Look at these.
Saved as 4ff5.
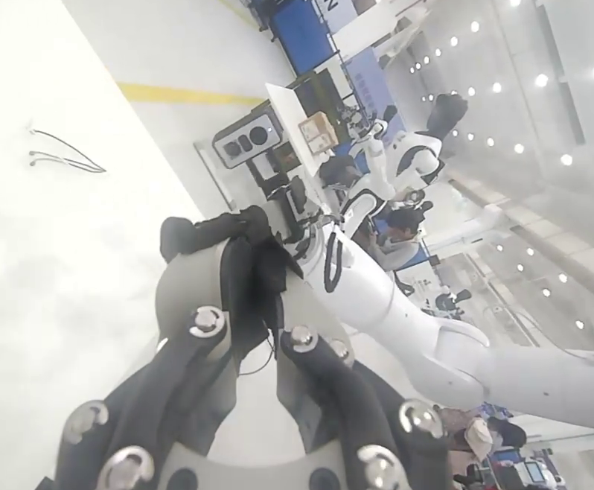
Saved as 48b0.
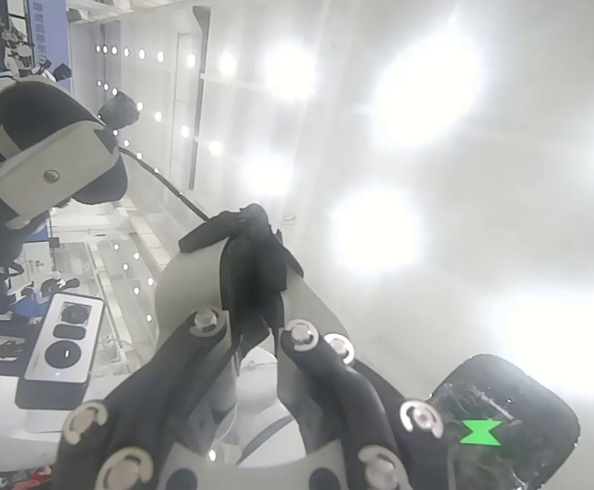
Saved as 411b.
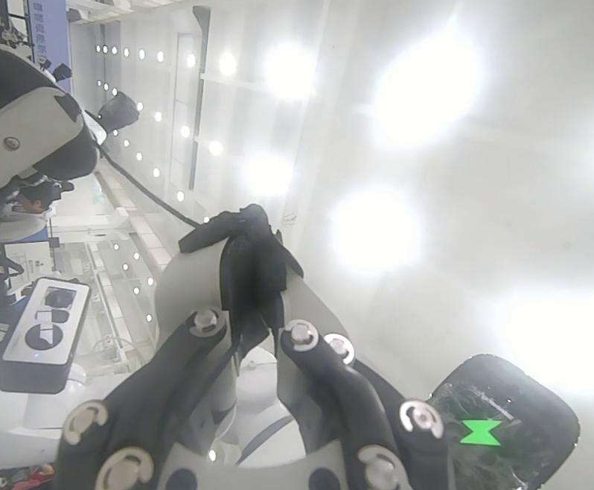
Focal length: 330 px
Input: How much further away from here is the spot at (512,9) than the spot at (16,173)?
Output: 11.1 ft
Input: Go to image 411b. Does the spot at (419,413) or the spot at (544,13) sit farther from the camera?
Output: The spot at (544,13)
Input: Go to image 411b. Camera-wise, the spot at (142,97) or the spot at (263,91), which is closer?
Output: The spot at (263,91)
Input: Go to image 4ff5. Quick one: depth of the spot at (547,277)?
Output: 19.4 ft
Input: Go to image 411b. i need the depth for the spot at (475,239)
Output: 13.0 ft
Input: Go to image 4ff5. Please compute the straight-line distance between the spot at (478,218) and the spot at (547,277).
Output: 4.5 ft
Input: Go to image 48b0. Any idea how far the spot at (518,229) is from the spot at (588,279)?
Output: 2.3 ft
